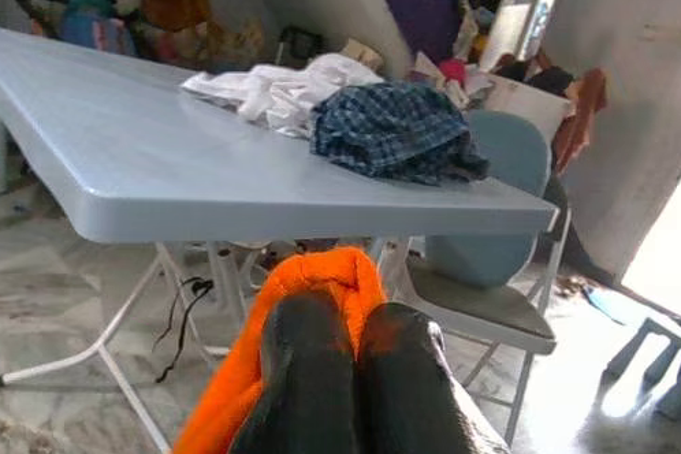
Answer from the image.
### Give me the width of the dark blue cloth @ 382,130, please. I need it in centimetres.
The dark blue cloth @ 382,130 is approximately 12.9 centimetres in width.

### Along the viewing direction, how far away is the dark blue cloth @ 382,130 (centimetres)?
In camera coordinates, the dark blue cloth @ 382,130 has a depth of 73.6 centimetres.

